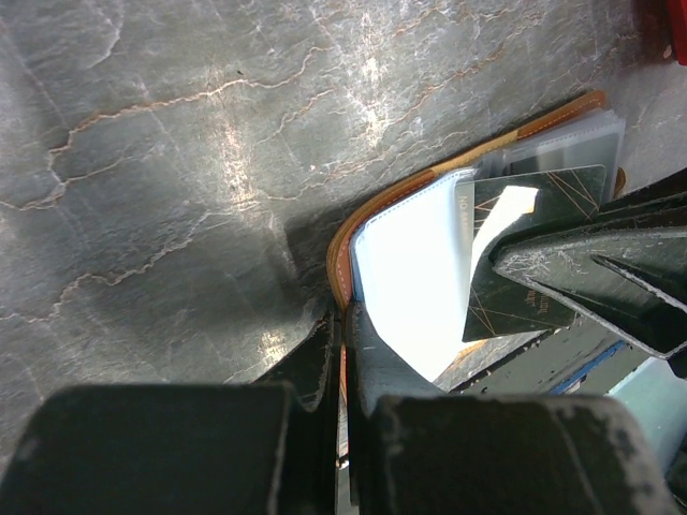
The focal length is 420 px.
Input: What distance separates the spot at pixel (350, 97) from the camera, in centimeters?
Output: 12.5 cm
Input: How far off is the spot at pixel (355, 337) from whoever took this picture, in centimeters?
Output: 10.9 cm
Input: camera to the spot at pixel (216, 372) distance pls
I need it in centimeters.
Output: 13.5 cm
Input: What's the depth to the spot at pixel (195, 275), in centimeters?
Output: 11.9 cm
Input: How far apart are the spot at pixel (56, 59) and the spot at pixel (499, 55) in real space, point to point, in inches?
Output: 5.3 in
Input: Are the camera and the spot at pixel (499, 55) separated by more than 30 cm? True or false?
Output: False
